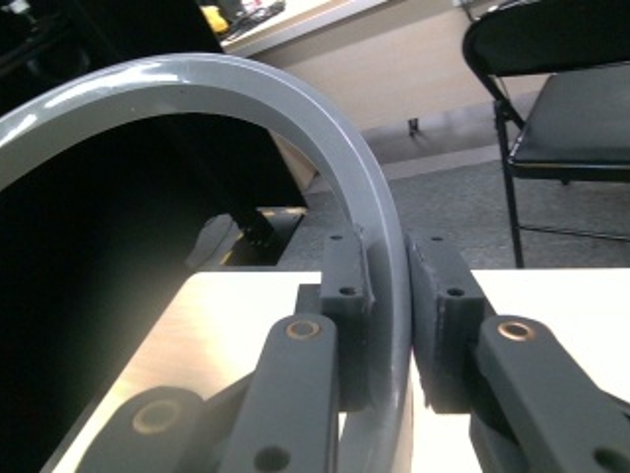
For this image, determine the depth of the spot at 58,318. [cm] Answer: 138.0 cm
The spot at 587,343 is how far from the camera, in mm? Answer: 349 mm
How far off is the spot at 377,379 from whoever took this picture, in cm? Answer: 9.0 cm
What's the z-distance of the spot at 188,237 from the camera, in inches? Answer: 73.7 in
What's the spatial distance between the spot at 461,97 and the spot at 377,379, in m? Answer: 1.573 m
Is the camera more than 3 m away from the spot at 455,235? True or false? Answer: false
